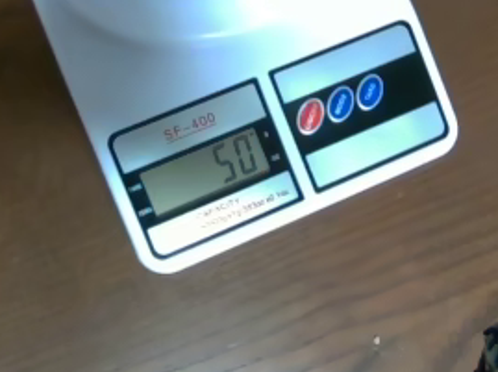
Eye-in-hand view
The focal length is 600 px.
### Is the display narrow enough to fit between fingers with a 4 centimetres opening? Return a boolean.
true

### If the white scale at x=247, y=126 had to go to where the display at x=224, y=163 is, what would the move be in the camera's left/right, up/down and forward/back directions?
0.9 centimetres left, 1.5 centimetres down, 0.1 centimetres back

